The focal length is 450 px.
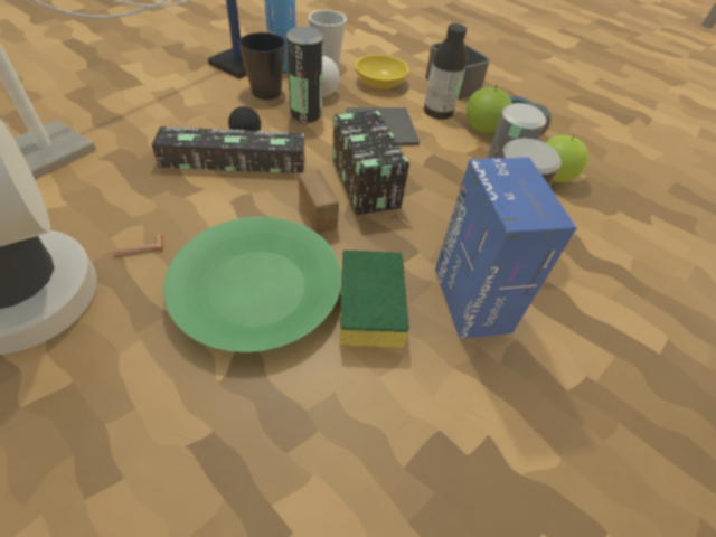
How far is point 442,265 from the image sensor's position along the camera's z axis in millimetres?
524

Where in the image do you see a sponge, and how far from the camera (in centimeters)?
(373,299), 47.2 centimeters

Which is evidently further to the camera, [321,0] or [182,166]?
[321,0]

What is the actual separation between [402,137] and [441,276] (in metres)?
0.296

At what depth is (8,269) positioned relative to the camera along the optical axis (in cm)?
41.0

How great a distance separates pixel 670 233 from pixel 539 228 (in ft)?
1.272

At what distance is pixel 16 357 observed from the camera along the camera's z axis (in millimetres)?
438

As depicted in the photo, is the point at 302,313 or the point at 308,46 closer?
the point at 302,313

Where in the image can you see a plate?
[252, 284]

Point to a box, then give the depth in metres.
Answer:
[500,245], 0.380 metres

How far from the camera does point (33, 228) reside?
0.384 m

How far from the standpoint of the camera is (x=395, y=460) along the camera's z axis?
0.402 meters

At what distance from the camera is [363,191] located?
22.73 inches

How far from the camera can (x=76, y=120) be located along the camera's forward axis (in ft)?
2.299

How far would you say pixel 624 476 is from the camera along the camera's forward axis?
40.8 centimetres

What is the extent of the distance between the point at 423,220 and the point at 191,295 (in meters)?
0.309

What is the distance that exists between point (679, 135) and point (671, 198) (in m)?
0.205

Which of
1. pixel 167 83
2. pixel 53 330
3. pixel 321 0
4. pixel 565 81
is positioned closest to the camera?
pixel 53 330

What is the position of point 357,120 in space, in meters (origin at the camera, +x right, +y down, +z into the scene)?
(-0.001, -0.204, 0.621)

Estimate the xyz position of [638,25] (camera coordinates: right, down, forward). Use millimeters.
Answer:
(714, -620, 1150)
